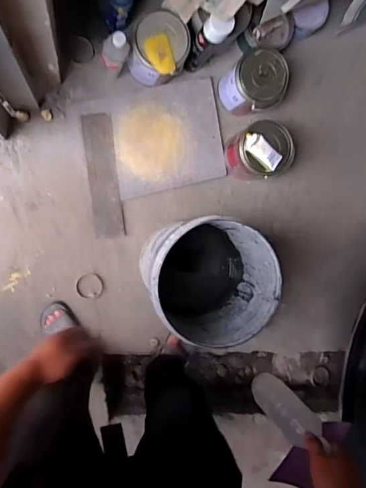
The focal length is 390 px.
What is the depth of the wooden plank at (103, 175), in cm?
118.6
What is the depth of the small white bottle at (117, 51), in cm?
107.0
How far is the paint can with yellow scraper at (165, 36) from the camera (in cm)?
110.7
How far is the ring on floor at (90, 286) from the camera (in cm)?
121.0
